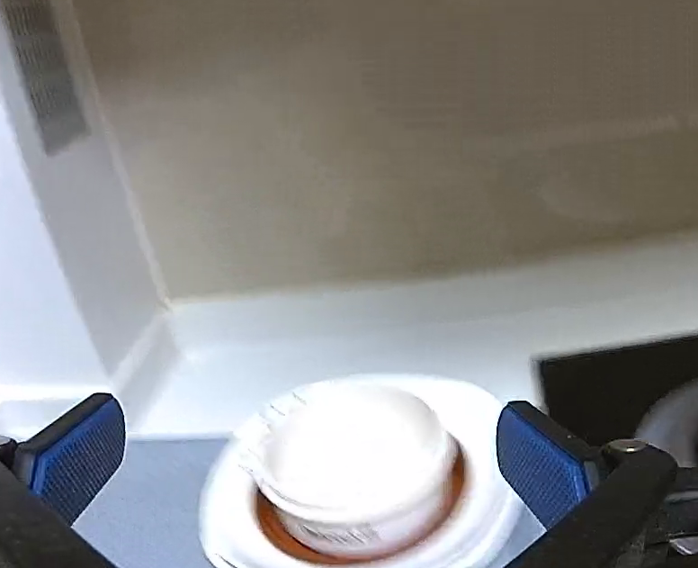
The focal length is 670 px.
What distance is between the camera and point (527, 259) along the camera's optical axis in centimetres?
64.3

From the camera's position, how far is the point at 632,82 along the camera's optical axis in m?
0.55

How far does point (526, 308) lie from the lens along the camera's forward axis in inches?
25.45

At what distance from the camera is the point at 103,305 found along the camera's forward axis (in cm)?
59.6

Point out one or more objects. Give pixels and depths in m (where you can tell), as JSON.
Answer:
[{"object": "white plate", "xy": [489, 538], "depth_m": 0.377}, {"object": "cream bowl", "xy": [363, 457]}]

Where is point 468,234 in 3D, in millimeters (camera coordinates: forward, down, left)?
(639, -47, -115)

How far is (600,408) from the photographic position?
50.1cm

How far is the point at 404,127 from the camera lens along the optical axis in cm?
59.7

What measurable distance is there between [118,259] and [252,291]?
14.5 cm

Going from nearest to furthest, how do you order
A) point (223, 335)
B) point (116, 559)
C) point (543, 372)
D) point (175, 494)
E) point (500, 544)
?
1. point (500, 544)
2. point (116, 559)
3. point (175, 494)
4. point (543, 372)
5. point (223, 335)

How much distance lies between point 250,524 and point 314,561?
61 mm

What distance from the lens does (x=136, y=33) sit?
58.3 centimetres

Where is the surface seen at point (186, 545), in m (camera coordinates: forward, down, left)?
(0.458, 0.194, 0.117)

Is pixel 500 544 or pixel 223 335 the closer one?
pixel 500 544

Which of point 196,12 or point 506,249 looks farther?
point 506,249

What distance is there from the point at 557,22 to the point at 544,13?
0.01m

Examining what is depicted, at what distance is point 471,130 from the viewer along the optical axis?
1.937 ft

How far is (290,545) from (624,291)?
406 millimetres
